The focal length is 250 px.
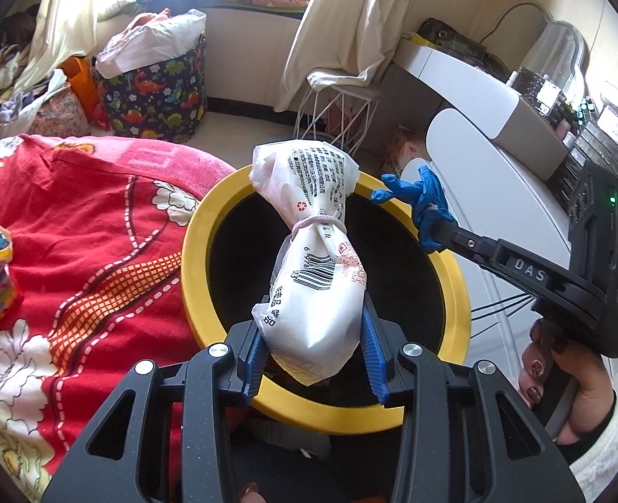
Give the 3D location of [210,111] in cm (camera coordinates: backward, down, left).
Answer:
(-122.8, -80.5, 57.4)

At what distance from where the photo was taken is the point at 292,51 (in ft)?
2.848

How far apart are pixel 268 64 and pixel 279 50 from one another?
0.335 ft

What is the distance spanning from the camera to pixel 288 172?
144 millimetres

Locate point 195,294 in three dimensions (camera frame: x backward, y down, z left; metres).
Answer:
(-0.146, 0.027, 0.071)

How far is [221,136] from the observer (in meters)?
1.136

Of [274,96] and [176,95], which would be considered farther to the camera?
[274,96]

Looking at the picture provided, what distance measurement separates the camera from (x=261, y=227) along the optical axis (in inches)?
10.32

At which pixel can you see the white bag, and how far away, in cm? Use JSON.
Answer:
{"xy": [313, 285], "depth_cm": 10.5}

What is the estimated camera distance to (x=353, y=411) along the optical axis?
0.441 ft

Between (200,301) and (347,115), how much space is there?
3.792 ft

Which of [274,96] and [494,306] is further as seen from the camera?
[274,96]

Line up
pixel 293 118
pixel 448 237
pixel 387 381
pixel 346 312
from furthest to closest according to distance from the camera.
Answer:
pixel 293 118
pixel 448 237
pixel 346 312
pixel 387 381

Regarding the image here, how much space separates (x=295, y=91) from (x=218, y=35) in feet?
1.763

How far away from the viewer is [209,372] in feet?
0.220

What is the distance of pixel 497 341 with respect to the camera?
14.52 inches

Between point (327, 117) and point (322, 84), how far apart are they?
0.256m

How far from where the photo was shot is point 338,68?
973 millimetres
